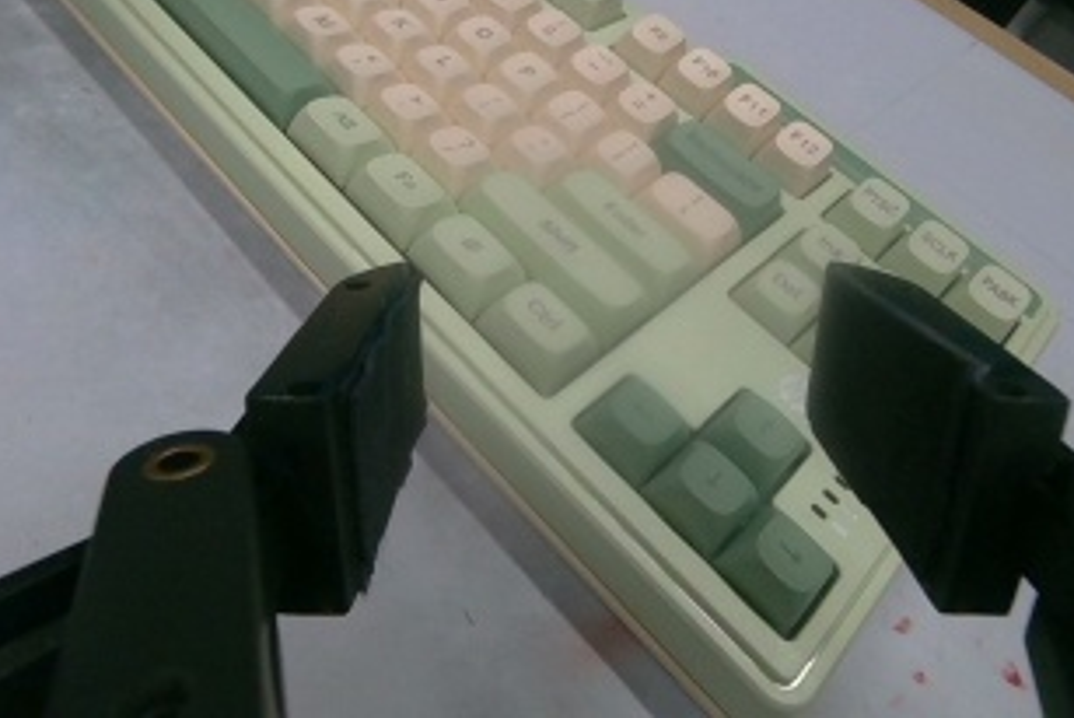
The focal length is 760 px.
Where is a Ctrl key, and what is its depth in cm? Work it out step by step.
Pixel: (537, 330)
Edges: (506, 297), (574, 372)
Apparent span = sqrt((574 - 506)^2 + (372 - 297)^2) = 101 px
Real span ≈ 2.2 cm
Depth = focal length * real span / apparent span = 760 * 2.2 / 101 = 16.6 cm
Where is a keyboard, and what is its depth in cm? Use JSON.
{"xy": [453, 113], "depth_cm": 20.1}
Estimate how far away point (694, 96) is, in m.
0.224
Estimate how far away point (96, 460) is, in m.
0.147
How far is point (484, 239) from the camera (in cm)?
17.2
